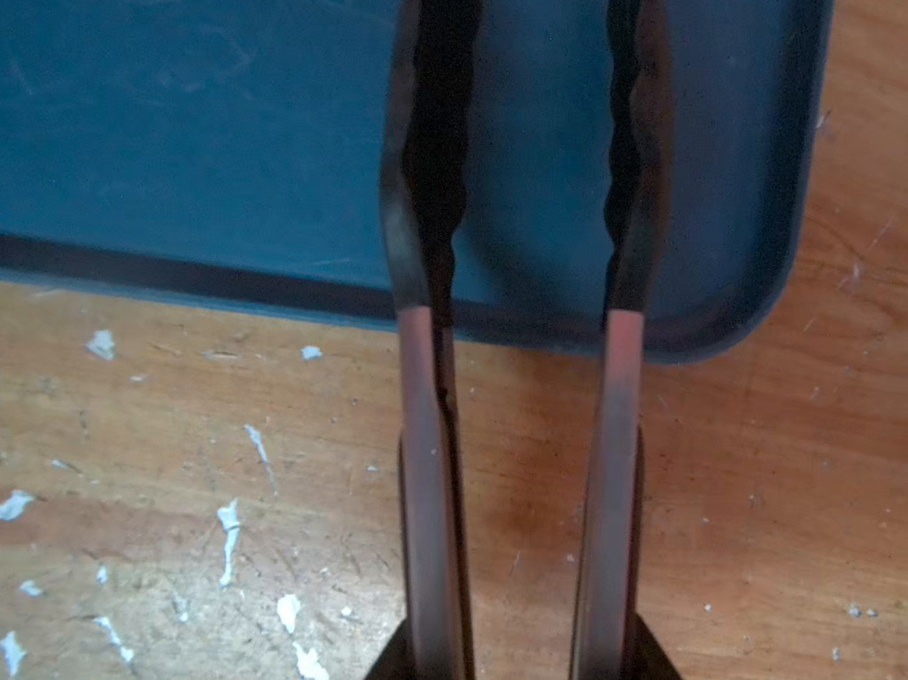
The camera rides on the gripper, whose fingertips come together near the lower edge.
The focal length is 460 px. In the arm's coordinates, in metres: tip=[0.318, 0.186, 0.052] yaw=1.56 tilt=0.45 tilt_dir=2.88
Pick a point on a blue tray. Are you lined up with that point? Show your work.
Blue tray: at (135, 135)
Where the gripper would land: (510, 562)
Error right in the picture ≈ -0.093 m
Error up in the picture ≈ 0.105 m
Picture right, in the arm's axes = (cos(yaw), sin(yaw)) = (cos(1.56), sin(1.56)) = (0.011, 1.000)
Picture up, in the arm's axes = (-sin(yaw), cos(yaw)) = (-1.000, 0.011)
Move = error right · picture right + error up · picture up = -0.093 · (0.011, 1.000) + 0.105 · (-1.000, 0.011) = (-0.106, -0.092) m
Target = tip + move = (0.318, 0.186) + (-0.106, -0.092) = (0.212, 0.094) m
Length of the move = √((-0.106)² + (-0.092)²) = 0.140 m
Lined up (within 0.02 m)? 0.140 ≥ 0.02, so no
